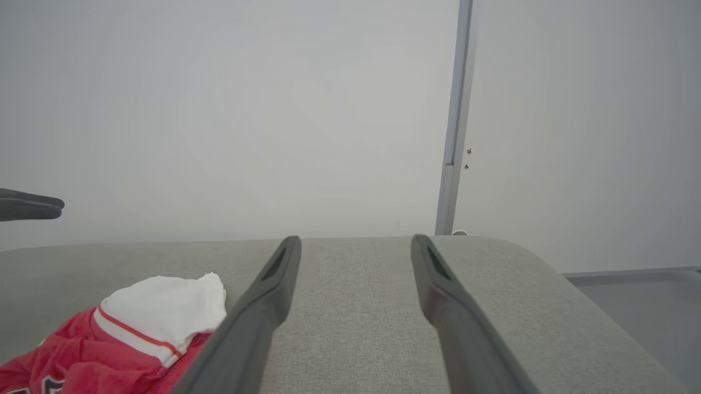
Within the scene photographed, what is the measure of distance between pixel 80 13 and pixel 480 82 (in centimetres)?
84.8

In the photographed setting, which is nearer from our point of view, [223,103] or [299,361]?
[299,361]

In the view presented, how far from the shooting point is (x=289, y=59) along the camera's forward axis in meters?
0.542

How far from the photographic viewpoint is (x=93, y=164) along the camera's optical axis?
0.591 metres

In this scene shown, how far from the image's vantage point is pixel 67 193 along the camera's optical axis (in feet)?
2.005

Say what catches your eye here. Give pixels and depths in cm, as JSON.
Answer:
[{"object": "metal post", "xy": [454, 120], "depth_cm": 64.4}, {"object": "garment", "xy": [159, 312], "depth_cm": 24.2}]

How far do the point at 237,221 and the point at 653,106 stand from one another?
3.640ft

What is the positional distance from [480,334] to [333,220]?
609mm

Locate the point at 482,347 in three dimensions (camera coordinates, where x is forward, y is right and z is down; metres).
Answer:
(0.064, 0.031, 0.031)

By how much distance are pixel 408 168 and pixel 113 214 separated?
0.715 meters

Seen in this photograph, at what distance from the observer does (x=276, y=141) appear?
0.597 metres

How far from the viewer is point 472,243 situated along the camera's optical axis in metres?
0.482

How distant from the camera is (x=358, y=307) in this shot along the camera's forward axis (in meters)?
0.317

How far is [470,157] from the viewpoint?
691mm

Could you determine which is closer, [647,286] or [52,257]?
[52,257]

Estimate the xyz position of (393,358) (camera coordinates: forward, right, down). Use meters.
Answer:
(0.256, 0.040, 0.133)

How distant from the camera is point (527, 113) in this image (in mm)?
659

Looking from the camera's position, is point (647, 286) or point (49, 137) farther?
point (647, 286)
